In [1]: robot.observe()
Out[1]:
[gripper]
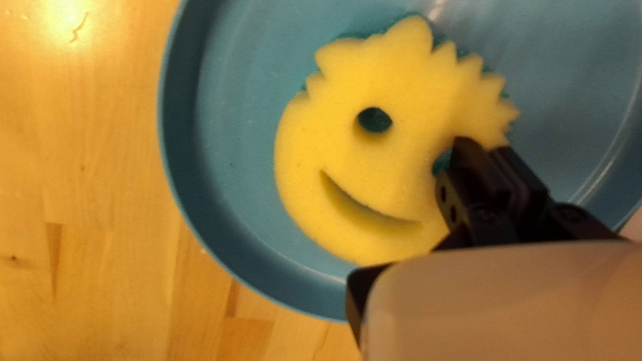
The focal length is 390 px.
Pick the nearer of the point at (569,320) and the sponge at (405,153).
The point at (569,320)

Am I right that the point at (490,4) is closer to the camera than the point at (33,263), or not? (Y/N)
Y

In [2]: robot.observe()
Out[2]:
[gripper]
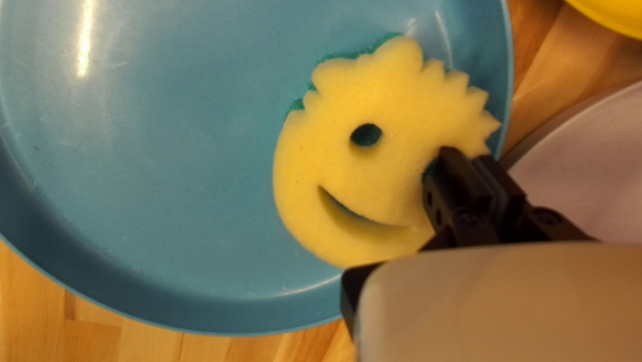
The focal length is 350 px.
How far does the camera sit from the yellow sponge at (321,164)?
Roughly 6.0 inches

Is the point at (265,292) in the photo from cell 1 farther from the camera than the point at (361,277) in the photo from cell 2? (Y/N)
Y

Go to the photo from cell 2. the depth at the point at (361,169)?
Roughly 6.0 inches

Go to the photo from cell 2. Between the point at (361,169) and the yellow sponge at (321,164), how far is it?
Roughly 0.7 inches

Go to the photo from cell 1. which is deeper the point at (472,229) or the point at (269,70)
The point at (269,70)

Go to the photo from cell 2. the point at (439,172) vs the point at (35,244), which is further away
The point at (35,244)

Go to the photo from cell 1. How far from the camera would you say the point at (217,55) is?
Roughly 6.7 inches

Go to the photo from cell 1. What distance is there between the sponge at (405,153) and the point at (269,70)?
Roughly 2.9 inches

